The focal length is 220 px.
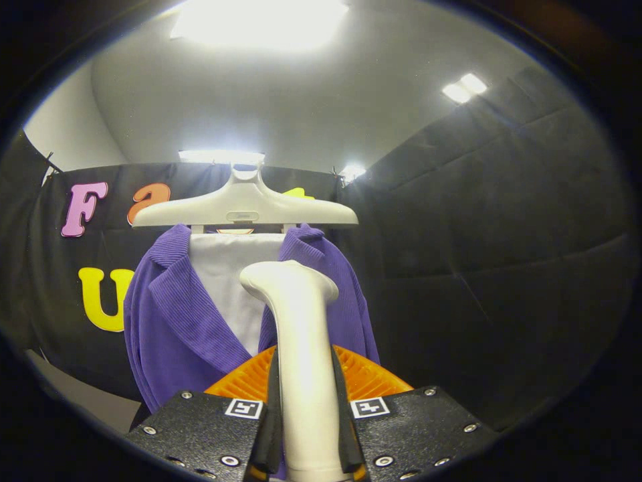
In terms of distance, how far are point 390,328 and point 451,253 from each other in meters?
0.403

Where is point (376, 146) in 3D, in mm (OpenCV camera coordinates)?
(796, -1536, 2773)

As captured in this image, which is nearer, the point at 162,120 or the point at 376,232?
the point at 376,232

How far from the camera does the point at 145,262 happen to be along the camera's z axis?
0.237 meters

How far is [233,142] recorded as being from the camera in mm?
2414

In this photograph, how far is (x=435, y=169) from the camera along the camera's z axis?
0.657m

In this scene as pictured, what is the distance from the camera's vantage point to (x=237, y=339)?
0.237 meters

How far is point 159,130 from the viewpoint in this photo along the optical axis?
172.6 centimetres

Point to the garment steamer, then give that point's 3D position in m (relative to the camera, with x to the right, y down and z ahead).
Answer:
(301,348), at (-0.010, 0.067, 0.106)

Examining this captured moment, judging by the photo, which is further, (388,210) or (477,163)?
(388,210)

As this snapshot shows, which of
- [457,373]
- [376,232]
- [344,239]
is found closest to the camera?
[457,373]

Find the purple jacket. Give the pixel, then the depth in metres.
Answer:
(174, 328), 0.198 metres

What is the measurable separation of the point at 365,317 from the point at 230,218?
0.272 meters

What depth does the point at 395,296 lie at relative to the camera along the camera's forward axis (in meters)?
0.774

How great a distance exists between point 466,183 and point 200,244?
708mm

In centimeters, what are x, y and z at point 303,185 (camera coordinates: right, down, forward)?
(-9.3, -36.3, 120.2)

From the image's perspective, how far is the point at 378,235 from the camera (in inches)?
35.62

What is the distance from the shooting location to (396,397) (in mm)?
57

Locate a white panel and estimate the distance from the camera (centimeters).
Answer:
[227, 274], 27.6 centimeters

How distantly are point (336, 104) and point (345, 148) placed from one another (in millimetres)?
938

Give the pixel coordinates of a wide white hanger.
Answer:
(244, 207)
